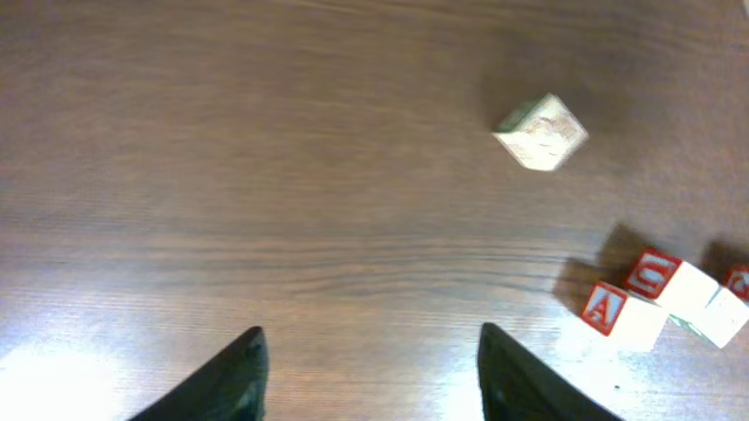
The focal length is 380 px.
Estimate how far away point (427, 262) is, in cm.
24.5
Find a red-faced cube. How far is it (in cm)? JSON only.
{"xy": [664, 280], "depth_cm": 23.7}
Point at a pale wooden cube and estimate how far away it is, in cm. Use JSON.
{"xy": [716, 322], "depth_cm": 24.0}
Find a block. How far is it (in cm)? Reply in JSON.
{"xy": [542, 133], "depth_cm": 20.7}
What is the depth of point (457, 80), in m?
0.228
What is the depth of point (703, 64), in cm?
24.4
